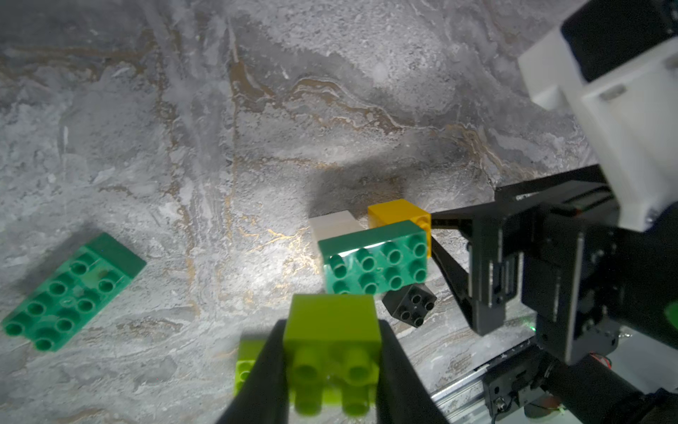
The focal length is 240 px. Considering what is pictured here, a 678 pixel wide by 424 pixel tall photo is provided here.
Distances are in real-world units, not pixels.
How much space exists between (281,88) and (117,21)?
0.090m

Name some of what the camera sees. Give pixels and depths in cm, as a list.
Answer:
- lime brick [331, 322]: 7.7 cm

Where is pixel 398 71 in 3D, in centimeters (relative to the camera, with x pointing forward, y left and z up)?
(16.9, -4.6, 8.7)

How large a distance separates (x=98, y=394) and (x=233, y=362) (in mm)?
95

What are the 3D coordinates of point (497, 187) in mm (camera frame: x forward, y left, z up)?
(217, -149, 13)

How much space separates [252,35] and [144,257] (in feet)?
0.503

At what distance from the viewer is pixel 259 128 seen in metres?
0.158

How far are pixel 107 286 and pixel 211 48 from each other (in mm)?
147

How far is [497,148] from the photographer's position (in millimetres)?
205

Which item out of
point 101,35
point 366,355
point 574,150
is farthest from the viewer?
point 574,150

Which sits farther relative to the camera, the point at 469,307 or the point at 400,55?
the point at 400,55

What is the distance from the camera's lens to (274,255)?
18.3cm

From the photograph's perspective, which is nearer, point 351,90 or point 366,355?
point 366,355

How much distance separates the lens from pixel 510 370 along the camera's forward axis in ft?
0.913

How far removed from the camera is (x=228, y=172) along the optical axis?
0.525 ft

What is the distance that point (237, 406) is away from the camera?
5.8 cm

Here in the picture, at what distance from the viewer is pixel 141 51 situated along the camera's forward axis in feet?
0.436

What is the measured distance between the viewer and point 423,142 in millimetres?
188
